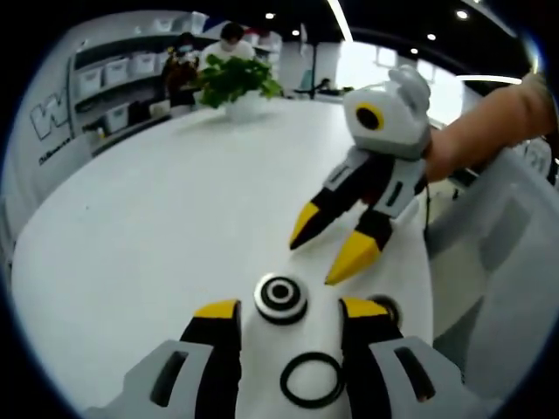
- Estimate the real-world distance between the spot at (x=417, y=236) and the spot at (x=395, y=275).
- My estimate is 8.7 cm.
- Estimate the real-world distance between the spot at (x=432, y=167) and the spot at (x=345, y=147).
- My estimate is 34.2 cm.
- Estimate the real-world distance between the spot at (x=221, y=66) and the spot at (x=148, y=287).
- My estimate is 74.1 cm.
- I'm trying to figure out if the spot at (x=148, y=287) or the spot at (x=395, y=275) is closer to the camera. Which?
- The spot at (x=148, y=287) is nearer the lens.
